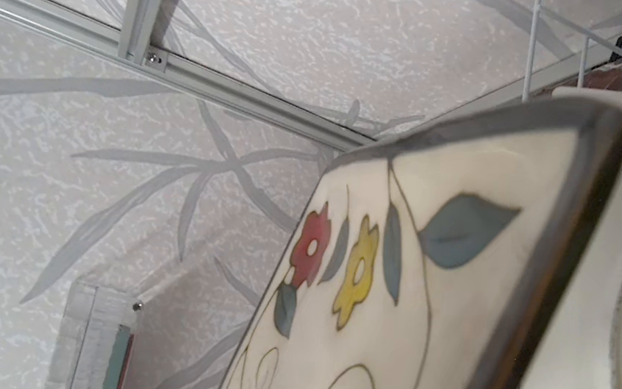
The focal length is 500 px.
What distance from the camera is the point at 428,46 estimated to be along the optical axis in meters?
0.605

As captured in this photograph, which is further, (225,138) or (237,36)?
(225,138)

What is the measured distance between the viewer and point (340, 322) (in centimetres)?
13.5

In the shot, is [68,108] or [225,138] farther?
[225,138]

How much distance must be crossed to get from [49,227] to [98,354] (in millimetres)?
177

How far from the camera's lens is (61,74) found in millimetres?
735

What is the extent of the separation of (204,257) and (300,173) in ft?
0.669

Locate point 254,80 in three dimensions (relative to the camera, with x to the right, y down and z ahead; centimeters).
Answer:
(-7.7, -14.9, 78.7)

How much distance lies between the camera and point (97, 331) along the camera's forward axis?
633mm

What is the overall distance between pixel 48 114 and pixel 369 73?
41.9 centimetres

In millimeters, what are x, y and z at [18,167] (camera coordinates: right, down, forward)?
(-364, -24, 697)

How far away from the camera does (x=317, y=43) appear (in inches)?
25.82

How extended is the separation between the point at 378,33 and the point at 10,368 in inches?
23.44

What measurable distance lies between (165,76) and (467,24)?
43.0 centimetres

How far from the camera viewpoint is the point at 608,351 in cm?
18.0

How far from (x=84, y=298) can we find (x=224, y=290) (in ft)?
0.617

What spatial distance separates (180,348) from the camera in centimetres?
73.7

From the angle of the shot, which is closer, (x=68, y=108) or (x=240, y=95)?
(x=68, y=108)

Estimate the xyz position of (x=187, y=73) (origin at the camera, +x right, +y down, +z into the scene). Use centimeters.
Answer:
(-17.0, -15.2, 77.7)

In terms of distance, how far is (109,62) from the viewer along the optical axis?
0.760 metres

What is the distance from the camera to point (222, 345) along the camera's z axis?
2.498 feet
